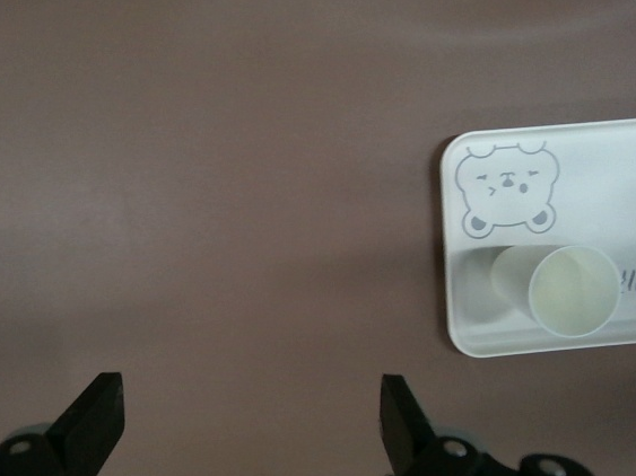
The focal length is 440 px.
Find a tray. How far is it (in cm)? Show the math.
Position in the image: (540, 185)
Edge pixels: (537, 128), (547, 350)
Span in pixels = √((547 − 537)² + (350 − 128)²) = 222 px
Actual span ≈ 22.1 cm
Distance = focal length × actual span ÷ span in pixels = 440 × 22.1 ÷ 222 = 43.8 cm
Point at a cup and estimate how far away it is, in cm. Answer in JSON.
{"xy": [540, 283], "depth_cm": 36.3}
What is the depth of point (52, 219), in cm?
42.2
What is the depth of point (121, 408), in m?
0.150
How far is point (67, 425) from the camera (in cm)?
11.8
